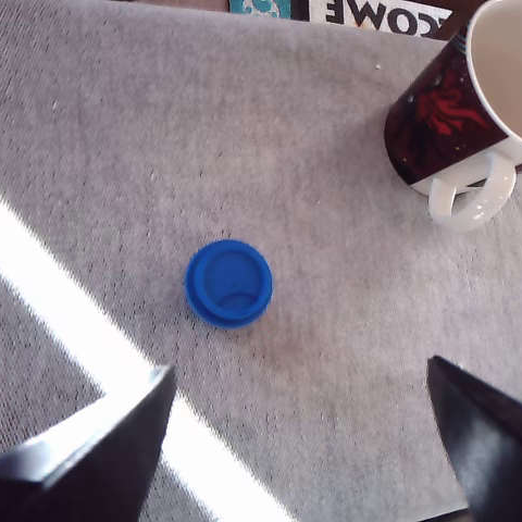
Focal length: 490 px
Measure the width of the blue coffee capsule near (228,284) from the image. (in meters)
Approx. 0.037 m.

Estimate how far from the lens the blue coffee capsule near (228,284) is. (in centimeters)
Approx. 20.2 cm.

